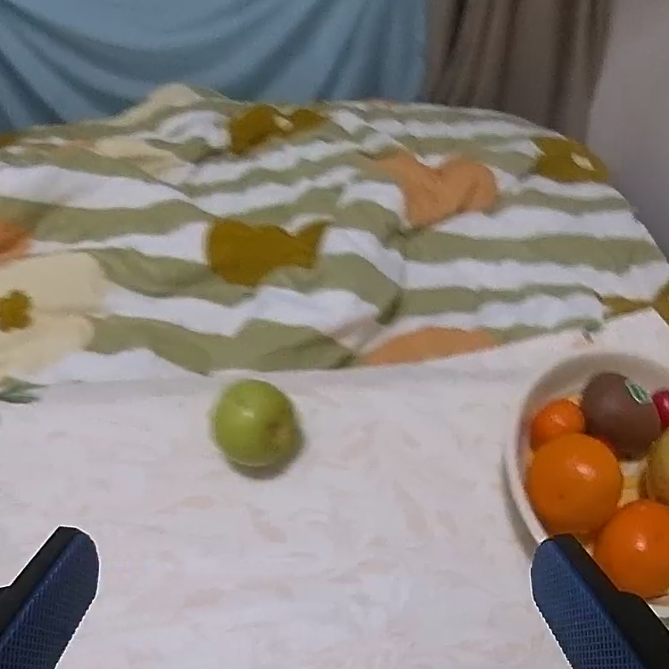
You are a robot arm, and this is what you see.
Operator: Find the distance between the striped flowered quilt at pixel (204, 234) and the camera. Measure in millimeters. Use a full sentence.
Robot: The striped flowered quilt at pixel (204, 234) sits 719 millimeters from the camera.
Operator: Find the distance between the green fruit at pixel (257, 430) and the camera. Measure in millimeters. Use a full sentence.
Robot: The green fruit at pixel (257, 430) sits 302 millimeters from the camera.
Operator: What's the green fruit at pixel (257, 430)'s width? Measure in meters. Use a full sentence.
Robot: The green fruit at pixel (257, 430) has a width of 0.050 meters.
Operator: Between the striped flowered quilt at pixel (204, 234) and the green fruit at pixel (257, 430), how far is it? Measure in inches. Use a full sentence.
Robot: The distance of the green fruit at pixel (257, 430) from the striped flowered quilt at pixel (204, 234) is about 19.6 inches.
